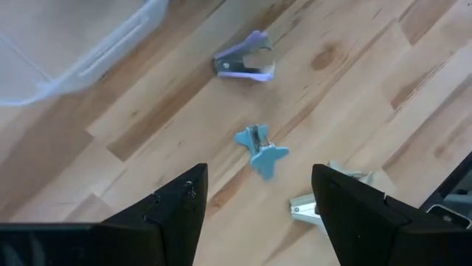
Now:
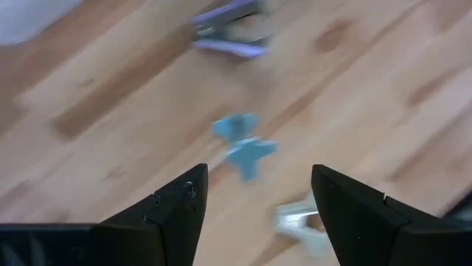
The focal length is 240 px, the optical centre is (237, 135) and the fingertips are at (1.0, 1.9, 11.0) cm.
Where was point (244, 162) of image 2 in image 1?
[265, 164]
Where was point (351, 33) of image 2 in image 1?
[338, 52]
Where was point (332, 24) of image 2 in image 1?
[322, 47]
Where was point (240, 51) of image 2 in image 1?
[252, 76]
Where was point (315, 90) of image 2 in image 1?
[314, 100]
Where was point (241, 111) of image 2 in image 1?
[257, 124]
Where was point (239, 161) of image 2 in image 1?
[261, 164]
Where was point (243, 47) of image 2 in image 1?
[254, 73]
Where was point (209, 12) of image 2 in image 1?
[227, 50]
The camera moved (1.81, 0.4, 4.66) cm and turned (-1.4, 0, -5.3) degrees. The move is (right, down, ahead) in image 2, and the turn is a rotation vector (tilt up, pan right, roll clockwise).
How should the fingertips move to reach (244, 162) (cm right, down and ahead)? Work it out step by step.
In image 1: (265, 164)
Lens distortion: small
Corrected for the turn = (265, 164) rotated by (1.4, 0, 5.3) degrees = (262, 161)
Disparity in x = 262 - 244 = 18 px
Pixels from centre = 262 - 237 = 25 px
Depth = (focal length * move right - pixels from centre * move ahead) / disparity = (240 * 1.81 - 25 * 4.66) / 18 = (434.4 - 116.5) / 18 = 317.9 / 18 = 17.7 cm
Right of the camera = (x - centre x) * depth / focal length = (244 - 237) * 17.7 / 240 = 0.5 cm
Down from the camera = (y - centre y) * depth / focal length = (162 - 135) * 17.7 / 240 = 2.0 cm
Offset = (right, down, depth) - fingertips = (0.5, 2.0, 17.7) - (1.0, 1.9, 11.0) = (-0.5, 0.1, 6.7) cm
Between the fingers? no
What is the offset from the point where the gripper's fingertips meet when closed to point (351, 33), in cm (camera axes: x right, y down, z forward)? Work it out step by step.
In image 1: (338, 52)
Lens distortion: small
Corrected for the turn = (338, 52) rotated by (1.4, 0, 5.3) degrees = (346, 55)
Disparity in y = 55 - 33 = 22 px
Pixels from centre = 55 - 135 = -80 px
Depth = (focal length * move down - pixels from centre * move ahead) / disparity = (240 * 0.4 - (-80) * 4.66) / 22 = (96 - (-372.8)) / 22 = 468.8 / 22 = 21.3 cm
Right of the camera = (x - centre x) * depth / focal length = (351 - 237) * 21.3 / 240 = 10.1 cm
Down from the camera = (y - centre y) * depth / focal length = (33 - 135) * 21.3 / 240 = -9.1 cm
Offset = (right, down, depth) - fingertips = (10.1, -9.1, 21.3) - (1.0, 1.9, 11.0) = (9.1, -11.0, 10.3) cm
Between the fingers? no
